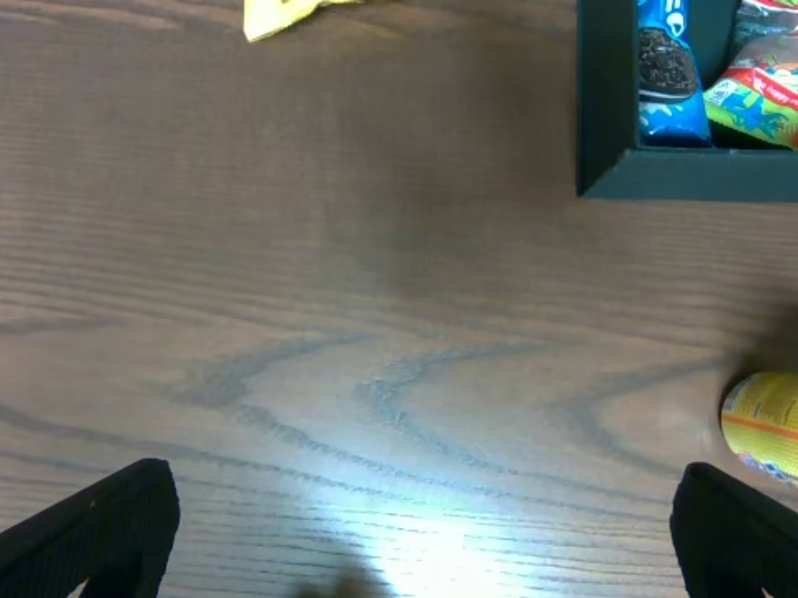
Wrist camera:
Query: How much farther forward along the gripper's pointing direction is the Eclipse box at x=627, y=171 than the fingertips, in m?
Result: ~0.197 m.
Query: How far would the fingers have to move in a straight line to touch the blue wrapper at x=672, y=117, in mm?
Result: ~238 mm.
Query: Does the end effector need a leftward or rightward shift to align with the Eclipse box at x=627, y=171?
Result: Right.
